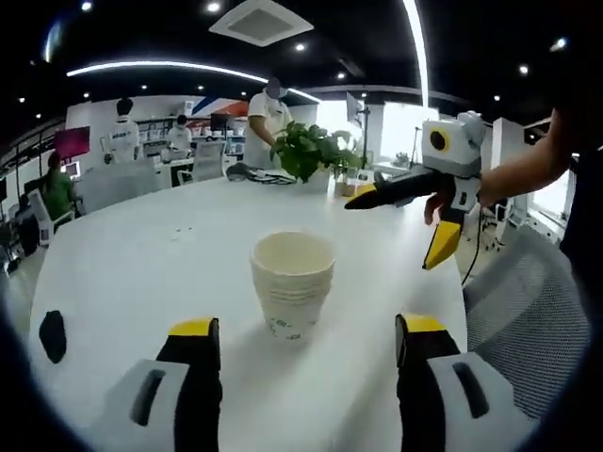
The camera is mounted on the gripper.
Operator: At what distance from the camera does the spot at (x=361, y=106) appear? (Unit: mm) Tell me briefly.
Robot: Measured from the camera, the spot at (x=361, y=106) is 2108 mm away.
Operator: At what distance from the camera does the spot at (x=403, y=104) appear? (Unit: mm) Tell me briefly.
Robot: Measured from the camera, the spot at (x=403, y=104) is 4445 mm away.
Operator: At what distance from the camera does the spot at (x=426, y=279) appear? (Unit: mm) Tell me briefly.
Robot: Measured from the camera, the spot at (x=426, y=279) is 313 mm away.
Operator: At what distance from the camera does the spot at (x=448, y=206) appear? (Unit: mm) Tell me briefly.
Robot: Measured from the camera, the spot at (x=448, y=206) is 180 mm away.
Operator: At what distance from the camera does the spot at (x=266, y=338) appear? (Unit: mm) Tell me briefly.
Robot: Measured from the camera, the spot at (x=266, y=338) is 201 mm away.
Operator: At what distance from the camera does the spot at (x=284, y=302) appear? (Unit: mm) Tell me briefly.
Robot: Measured from the camera, the spot at (x=284, y=302) is 160 mm away.
